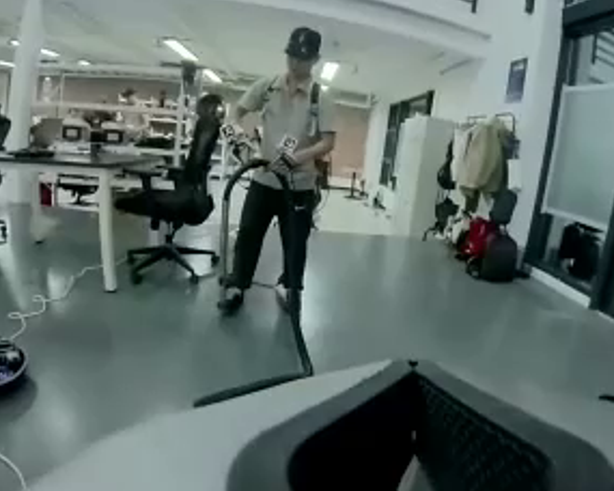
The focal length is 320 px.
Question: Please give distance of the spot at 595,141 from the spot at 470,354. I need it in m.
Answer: That's roughly 2.157m.

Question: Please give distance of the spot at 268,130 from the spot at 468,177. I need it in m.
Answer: That's roughly 1.964m.

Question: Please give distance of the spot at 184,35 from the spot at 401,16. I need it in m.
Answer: That's roughly 3.456m.

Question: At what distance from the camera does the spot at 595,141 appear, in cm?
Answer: Looks like 191.9cm.

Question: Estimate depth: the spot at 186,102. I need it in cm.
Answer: The camera is 343.9cm from the spot at 186,102.

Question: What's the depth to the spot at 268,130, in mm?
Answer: That's 1732mm.

